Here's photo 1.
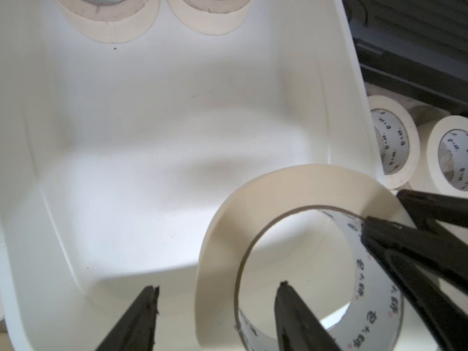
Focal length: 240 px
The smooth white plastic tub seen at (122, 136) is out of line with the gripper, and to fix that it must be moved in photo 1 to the right.
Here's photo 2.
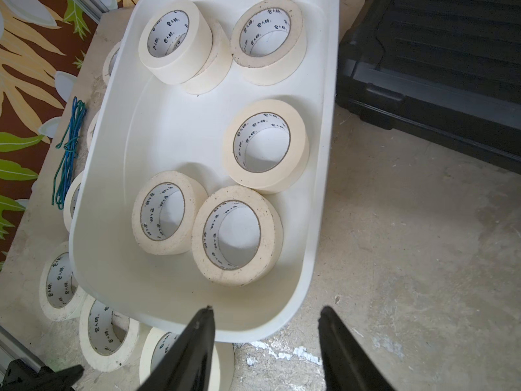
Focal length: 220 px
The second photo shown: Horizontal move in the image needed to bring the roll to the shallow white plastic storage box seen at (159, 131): left.
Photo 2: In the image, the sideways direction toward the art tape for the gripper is left.
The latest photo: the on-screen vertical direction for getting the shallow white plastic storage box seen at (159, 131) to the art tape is down
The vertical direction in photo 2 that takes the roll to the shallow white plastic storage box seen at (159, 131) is down.
